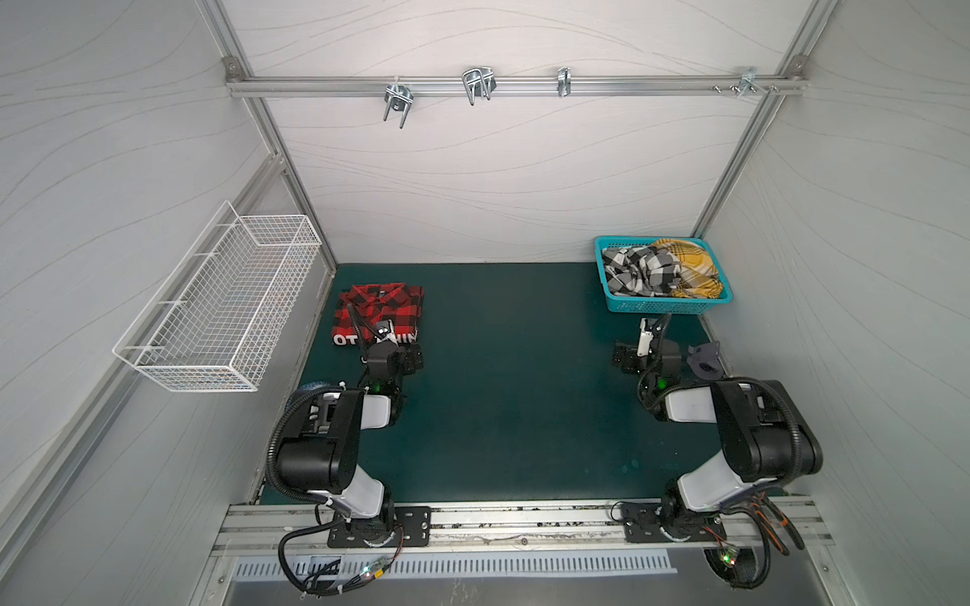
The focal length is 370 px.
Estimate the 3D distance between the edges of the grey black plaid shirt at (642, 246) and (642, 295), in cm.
15.6
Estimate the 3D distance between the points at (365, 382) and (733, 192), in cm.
108.7
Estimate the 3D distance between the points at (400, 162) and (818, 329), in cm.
104.6
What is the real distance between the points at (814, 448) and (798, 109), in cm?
76.4
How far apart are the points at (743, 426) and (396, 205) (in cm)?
97.5
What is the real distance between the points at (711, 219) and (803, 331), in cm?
44.3
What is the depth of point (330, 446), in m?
0.464
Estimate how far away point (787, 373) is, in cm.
77.3
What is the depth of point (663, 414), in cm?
71.2
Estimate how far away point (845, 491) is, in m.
0.713
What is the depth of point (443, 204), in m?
1.095
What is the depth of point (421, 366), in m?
0.907
